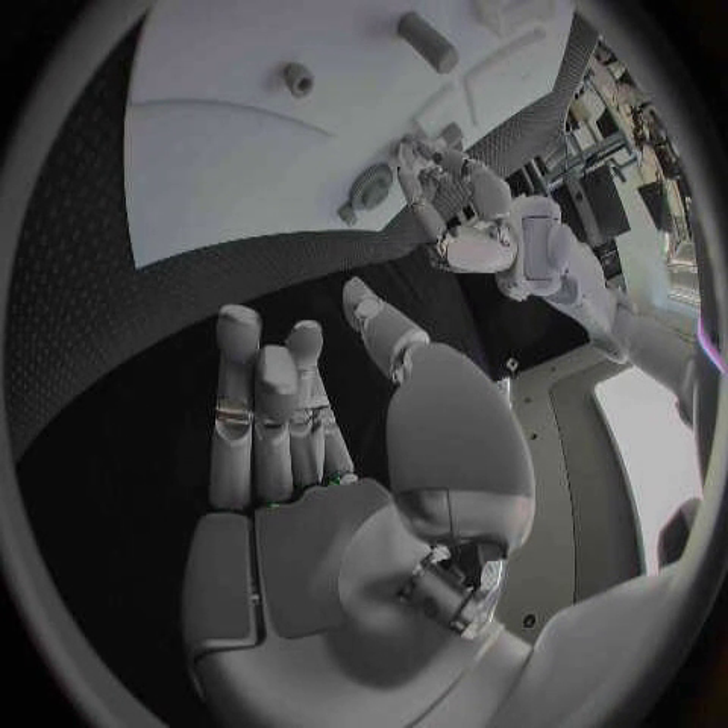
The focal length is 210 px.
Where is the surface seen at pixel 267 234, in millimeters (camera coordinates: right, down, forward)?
(-97, -109, 186)

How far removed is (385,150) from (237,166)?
151mm

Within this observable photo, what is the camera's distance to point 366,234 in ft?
1.196

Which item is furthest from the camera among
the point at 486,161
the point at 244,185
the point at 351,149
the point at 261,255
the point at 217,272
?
the point at 486,161

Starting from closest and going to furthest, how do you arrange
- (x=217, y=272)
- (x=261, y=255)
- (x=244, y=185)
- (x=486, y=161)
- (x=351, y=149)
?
(x=244, y=185)
(x=351, y=149)
(x=217, y=272)
(x=261, y=255)
(x=486, y=161)

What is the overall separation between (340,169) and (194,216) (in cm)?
13.5

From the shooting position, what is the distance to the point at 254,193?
5.08 inches

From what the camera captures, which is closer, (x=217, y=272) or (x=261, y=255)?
(x=217, y=272)

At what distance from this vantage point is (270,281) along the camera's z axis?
11.23 inches

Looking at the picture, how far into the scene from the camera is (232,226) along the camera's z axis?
14.4 centimetres

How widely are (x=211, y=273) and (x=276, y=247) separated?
0.275ft

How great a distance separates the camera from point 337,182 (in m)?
0.180

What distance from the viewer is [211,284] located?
0.190m

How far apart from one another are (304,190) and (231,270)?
11.2cm

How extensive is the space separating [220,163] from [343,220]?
0.553 feet

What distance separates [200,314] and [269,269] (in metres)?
0.106

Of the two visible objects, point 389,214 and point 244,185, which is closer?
point 244,185

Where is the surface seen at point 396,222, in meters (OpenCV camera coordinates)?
(0.081, -0.242, 0.393)

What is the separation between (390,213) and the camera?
327 mm

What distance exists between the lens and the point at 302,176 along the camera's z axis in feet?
0.481

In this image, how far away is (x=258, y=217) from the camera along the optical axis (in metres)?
0.157

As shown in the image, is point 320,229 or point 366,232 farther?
point 366,232

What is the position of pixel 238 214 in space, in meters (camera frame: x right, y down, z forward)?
(-0.102, -0.101, 0.137)
